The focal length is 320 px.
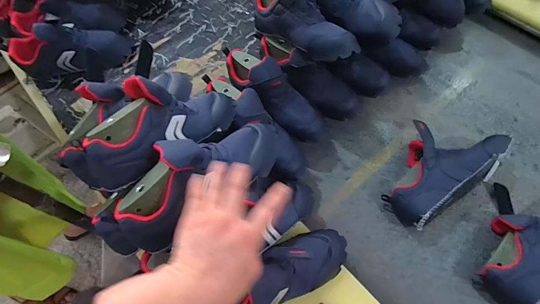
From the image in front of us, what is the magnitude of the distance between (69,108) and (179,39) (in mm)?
312

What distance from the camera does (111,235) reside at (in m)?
0.50

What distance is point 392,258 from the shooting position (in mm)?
610

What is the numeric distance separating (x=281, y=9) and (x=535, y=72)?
0.66 meters

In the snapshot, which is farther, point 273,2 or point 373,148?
point 373,148

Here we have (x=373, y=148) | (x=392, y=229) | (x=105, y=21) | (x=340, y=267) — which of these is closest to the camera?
(x=340, y=267)

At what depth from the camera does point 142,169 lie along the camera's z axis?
1.568ft

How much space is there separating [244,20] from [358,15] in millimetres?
335

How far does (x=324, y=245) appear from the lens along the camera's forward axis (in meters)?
0.54

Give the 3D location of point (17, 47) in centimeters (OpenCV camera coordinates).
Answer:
(-56.7, -23.5, 72.8)

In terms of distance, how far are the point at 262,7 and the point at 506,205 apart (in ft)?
2.11

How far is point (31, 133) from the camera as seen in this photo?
4.592ft

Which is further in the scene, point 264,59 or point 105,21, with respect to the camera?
point 105,21

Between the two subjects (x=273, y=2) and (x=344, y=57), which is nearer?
(x=344, y=57)

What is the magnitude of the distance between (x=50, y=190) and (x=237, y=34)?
26.96 inches

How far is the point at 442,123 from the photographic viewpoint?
2.506ft

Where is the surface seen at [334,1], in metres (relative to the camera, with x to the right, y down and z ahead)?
(0.128, -0.297, 0.643)

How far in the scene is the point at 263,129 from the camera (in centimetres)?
52.0

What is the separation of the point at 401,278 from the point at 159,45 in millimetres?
759

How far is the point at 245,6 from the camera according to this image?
2.907 feet

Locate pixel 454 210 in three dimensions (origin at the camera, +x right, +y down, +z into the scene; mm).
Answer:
(372, 117, 653)

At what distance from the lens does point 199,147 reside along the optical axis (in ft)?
1.51

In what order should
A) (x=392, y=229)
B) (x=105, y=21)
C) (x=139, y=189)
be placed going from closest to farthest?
1. (x=139, y=189)
2. (x=392, y=229)
3. (x=105, y=21)
